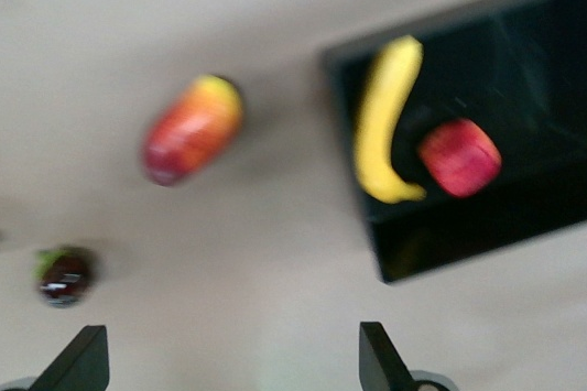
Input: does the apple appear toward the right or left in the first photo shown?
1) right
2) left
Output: 1
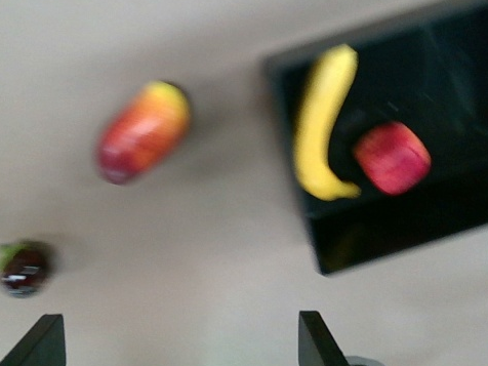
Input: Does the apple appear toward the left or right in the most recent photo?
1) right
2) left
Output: 1
